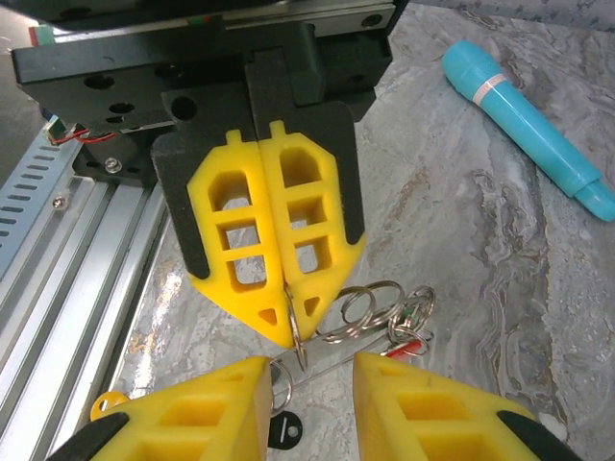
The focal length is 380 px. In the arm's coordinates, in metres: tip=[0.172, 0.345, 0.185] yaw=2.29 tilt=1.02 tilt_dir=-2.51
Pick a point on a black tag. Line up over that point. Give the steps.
Black tag: at (284, 427)
Spot straight below the gripper: (278, 433)
Gap right in the image: about 0.004 m
Gap up in the image: about 0.003 m
Image right, in the arm's axes = (cos(yaw), sin(yaw)) = (cos(2.29), sin(2.29)) = (-0.659, 0.752)
Image up, in the arm's axes = (-sin(yaw), cos(yaw)) = (-0.752, -0.659)
Move = gap right * image right + gap up * image up = 0.004 * (-0.659, 0.752) + 0.003 * (-0.752, -0.659) = (-0.005, 0.001) m
Goal = tip + move = (0.172, 0.345) + (-0.005, 0.001) = (0.167, 0.346) m
Length of the move = sqrt((-0.005)^2 + 0.001^2) = 0.005 m
Lined up to begin with (within 0.02 m)? 0.005 < 0.02, so yes
